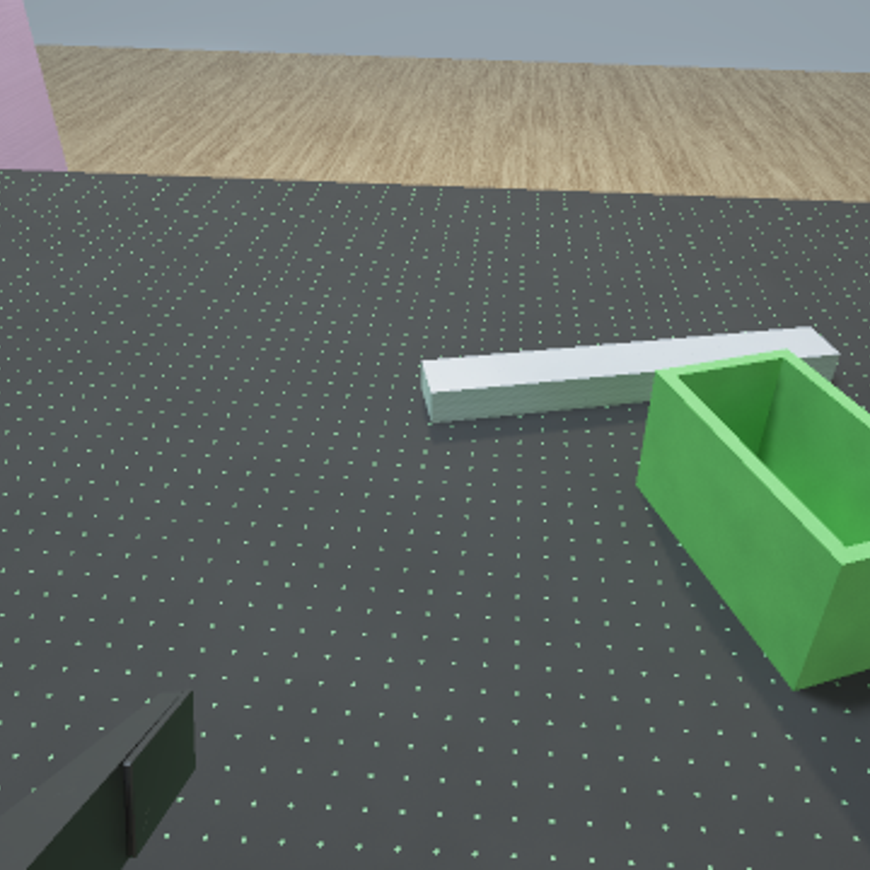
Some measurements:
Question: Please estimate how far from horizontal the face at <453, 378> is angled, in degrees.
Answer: Approx. 1 degree.

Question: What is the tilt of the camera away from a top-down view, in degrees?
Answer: Approx. 54 degrees.

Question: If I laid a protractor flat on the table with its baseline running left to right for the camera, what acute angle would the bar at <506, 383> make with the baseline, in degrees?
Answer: Approx. 9 degrees.

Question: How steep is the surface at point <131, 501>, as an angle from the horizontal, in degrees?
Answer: Approx. 0 degrees.

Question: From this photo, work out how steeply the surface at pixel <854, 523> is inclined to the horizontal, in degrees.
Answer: Approx. 90 degrees.

